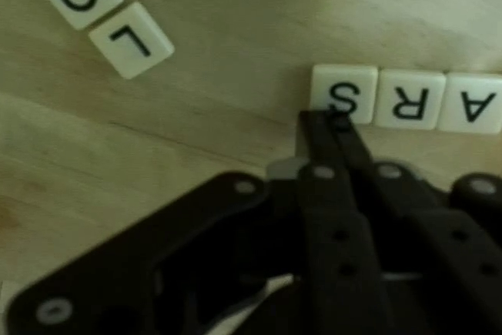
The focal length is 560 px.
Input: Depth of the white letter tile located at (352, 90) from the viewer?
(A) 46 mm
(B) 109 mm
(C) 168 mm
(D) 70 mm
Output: C
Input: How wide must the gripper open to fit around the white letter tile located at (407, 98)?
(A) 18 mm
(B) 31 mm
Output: A
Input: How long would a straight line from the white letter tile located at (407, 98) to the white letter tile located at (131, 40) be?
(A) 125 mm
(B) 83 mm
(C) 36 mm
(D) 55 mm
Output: B
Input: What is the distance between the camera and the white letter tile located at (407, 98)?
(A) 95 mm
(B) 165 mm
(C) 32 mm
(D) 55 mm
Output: B
